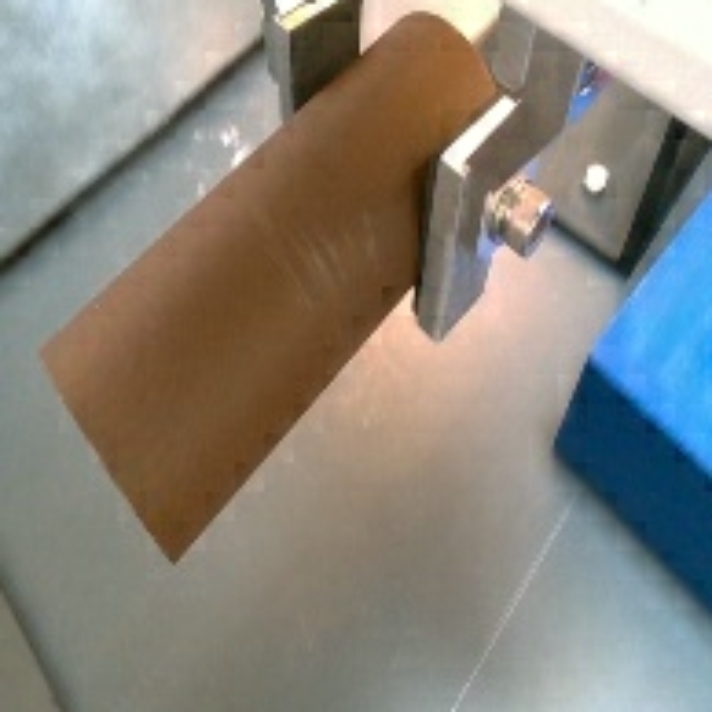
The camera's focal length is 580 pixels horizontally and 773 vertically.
When you look at this photo, can you tell me which of the two, the surface at (288, 166) or the surface at (34, 130), is positioned farther away from the camera that took it?
surface at (34, 130)

How far back from the lens is the surface at (471, 500), in cm? Just the number.
22.1

I'd like to know which is nearer the camera: the surface at (431, 346) or the surface at (130, 401).
surface at (130, 401)

At what distance from the camera does the surface at (189, 222) appear, in cm? Just the number.
12.3

